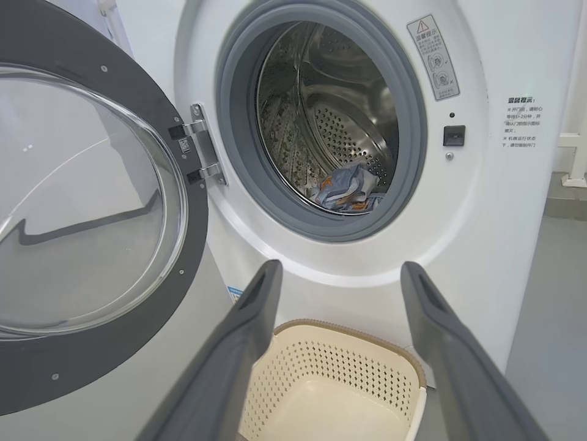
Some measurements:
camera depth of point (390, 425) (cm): 46.2
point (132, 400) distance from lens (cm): 62.5
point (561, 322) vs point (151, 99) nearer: point (151, 99)
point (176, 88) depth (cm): 48.1
